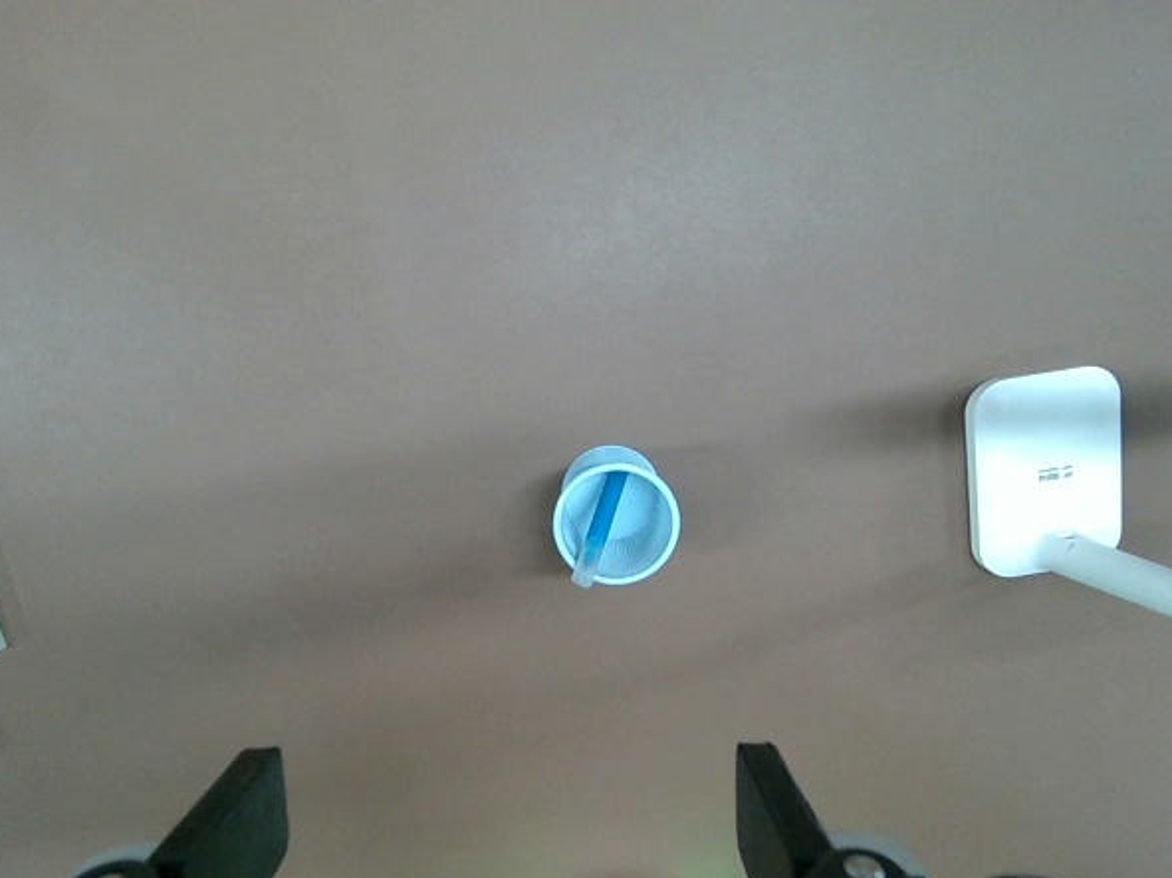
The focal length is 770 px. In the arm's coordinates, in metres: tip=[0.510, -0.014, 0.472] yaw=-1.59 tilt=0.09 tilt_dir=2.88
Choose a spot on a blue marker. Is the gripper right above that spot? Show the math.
Blue marker: pixel (611, 490)
Going straight down, the gripper lands at: (554, 436)
Gap right in the picture: about 0.045 m
Gap up in the picture: about -0.035 m
Picture right, in the arm's axes = (cos(yaw), sin(yaw)) = (cos(-1.59), sin(-1.59)) = (-0.019, -1.000)
Picture up, in the arm's axes = (-sin(yaw), cos(yaw)) = (1.000, -0.019)
Move = gap right * picture right + gap up * picture up = 0.045 * (-0.019, -1.000) + (-0.035) * (1.000, -0.019) = (-0.036, -0.044) m
Target = tip + move = (0.510, -0.014) + (-0.036, -0.044) = (0.474, -0.058) m
Distance to move = sqrt((-0.036)^2 + (-0.044)^2) = 0.057 m
Lined up (within 0.02 m)? 0.057 >= 0.02, so no
